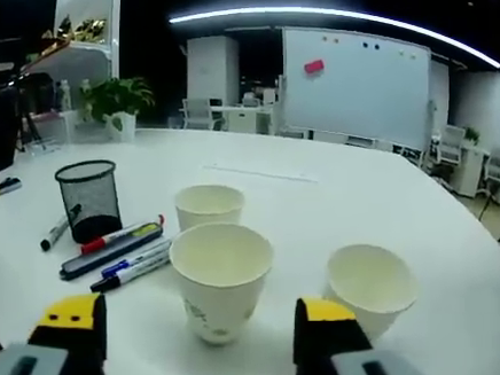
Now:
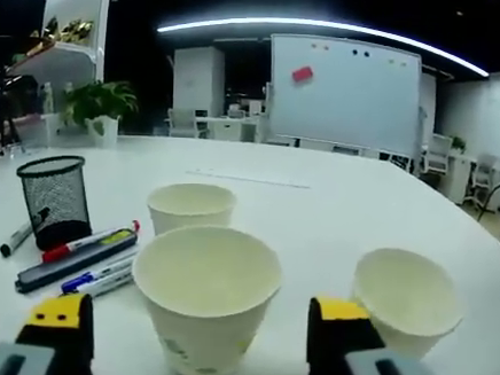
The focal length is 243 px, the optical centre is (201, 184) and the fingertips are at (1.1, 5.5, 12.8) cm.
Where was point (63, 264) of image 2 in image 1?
[101, 254]
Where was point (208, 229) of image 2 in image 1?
[221, 226]
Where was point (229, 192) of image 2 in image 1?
[240, 193]
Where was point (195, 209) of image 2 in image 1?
[211, 208]
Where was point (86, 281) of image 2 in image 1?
[123, 267]
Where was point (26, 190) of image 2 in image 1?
[64, 193]
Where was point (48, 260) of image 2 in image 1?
[87, 252]
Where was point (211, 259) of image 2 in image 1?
[224, 248]
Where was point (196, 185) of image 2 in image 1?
[213, 186]
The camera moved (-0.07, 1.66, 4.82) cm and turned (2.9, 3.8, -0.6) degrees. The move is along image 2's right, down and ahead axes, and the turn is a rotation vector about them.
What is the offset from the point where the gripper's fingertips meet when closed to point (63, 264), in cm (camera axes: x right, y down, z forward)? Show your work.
Same point in image 1: (101, 254)
Lens distortion: too large to triangulate
Depth by eye ≈ 20.4 cm
Right of the camera ≈ -13.8 cm
Down from the camera ≈ 8.0 cm
From the fingertips = (right, down, depth) − fingertips = (-13.8, 8.0, 20.4) − (1.1, 5.5, 12.8) = (-14.9, 2.5, 7.6) cm
Between the fingers? no
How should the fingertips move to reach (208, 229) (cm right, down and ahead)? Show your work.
Same point in image 1: (221, 226)
Lens distortion: small
With the camera's turn undone = (221, 226) rotated by (-2.9, -3.8, 0.6) degrees = (204, 239)
Disparity in y = 239 − 229 = 10 px
Pixels from centre = 239 − 184 = 55 px
Depth = (focal length × move down − pixels from centre × move ahead) / disparity = (243 × 1.66 − 55 × 4.82) / 10 = (403.38 − 265.1) / 10 = 138.28 / 10 = 13.8 cm
Right of the camera = (x − centre x) × depth / focal length = (208 − 201) × 13.8 / 243 = 0.4 cm
Down from the camera = (y − centre y) × depth / focal length = (229 − 184) × 13.8 / 243 = 2.6 cm
From the fingertips = (right, down, depth) − fingertips = (0.4, 2.6, 13.8) − (1.1, 5.5, 12.8) = (-0.7, -2.9, 1.0) cm
Between the fingers? no
